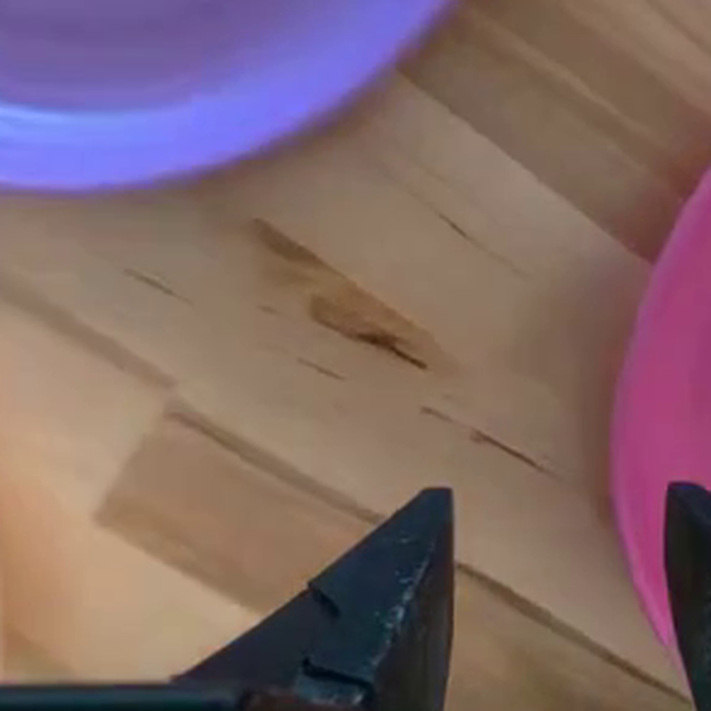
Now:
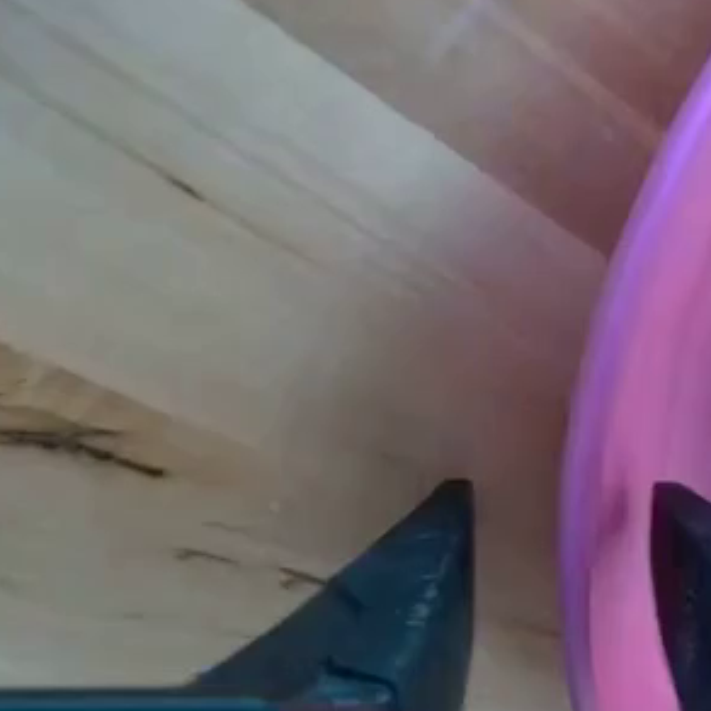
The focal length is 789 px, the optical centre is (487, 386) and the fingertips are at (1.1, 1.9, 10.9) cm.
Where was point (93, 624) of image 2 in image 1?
[377, 441]
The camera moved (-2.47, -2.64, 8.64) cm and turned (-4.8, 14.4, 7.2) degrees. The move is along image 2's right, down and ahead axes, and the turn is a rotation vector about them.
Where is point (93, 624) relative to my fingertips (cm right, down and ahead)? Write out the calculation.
Match in image 1: (377, 441)
Lens distortion: small
With the camera's turn undone = (377, 441) rotated by (4.8, -14.4, -7.2) degrees = (168, 403)
Disparity in y = 403 - 624 = -221 px
Pixels from centre = 403 - 386 = 17 px
Depth = (focal length * move down - pixels from centre * move ahead) / disparity = (789 * (-2.64) - 17 * 8.64) / (-221) = (-2082.96 - 146.88) / (-221) = -2229.84 / (-221) = 10.1 cm
Right of the camera = (x - centre x) * depth / focal length = (93 - 487) * 10.1 / 789 = -5.0 cm
Down from the camera = (y - centre y) * depth / focal length = (624 - 386) * 10.1 / 789 = 3.0 cm
Offset = (right, down, depth) - fingertips = (-5.0, 3.0, 10.1) - (1.1, 1.9, 10.9) = (-6.1, 1.1, -0.8) cm
If I closed now, would that point be between the fingertips? no
